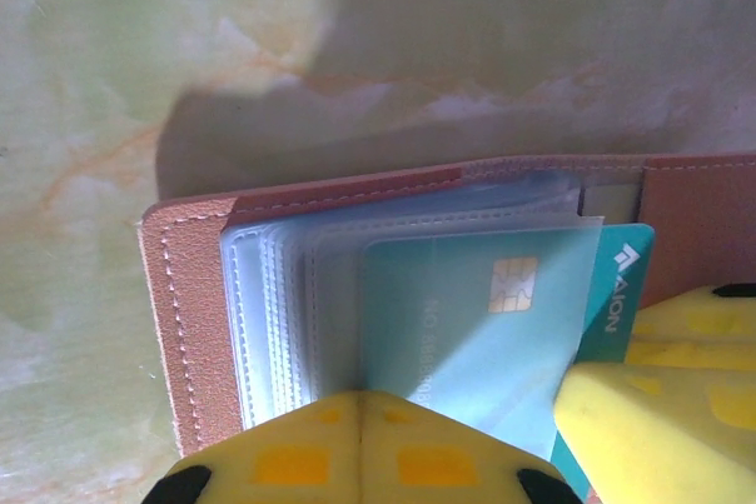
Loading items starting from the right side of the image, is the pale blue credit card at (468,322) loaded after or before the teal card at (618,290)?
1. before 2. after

2. after

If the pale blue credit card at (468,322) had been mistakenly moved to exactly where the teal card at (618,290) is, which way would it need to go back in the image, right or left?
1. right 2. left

2. left

